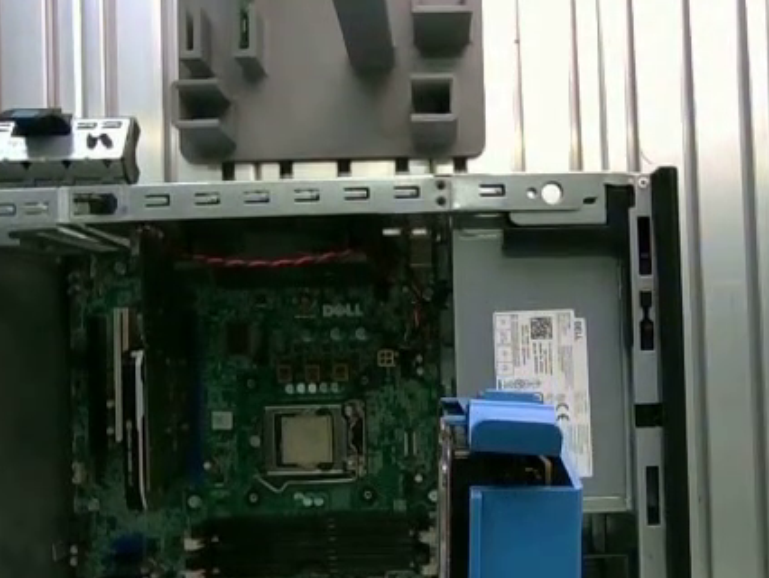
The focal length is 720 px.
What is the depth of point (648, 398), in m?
0.319
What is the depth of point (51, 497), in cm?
44.2
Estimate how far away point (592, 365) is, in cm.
32.8
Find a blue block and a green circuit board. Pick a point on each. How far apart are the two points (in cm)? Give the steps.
Blue block: pixel (522, 526), depth ≈ 12.5 cm
Green circuit board: pixel (255, 407), depth ≈ 46.5 cm
Difference in the image plane ≈ 14.1 cm
Depth difference = 46.5 − 12.5 = 34.0 cm
Straight-line distance = √(difference in the image plane² + depth difference²) = √(14.1² + 34.0²) = 36.8 cm
